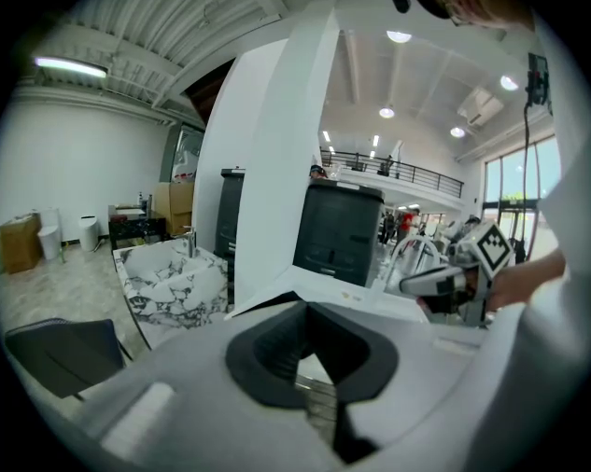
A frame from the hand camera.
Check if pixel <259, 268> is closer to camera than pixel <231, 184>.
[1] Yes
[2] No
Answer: 1
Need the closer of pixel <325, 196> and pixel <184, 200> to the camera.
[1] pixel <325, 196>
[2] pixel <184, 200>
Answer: 1
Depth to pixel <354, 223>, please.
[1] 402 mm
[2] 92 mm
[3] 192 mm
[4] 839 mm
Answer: 4
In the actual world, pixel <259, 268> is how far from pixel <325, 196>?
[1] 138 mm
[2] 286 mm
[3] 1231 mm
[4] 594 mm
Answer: 4
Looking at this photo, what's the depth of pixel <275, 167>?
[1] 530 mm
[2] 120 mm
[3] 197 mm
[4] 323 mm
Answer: 1
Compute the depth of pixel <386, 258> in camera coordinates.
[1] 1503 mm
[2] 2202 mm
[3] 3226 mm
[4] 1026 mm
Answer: 3
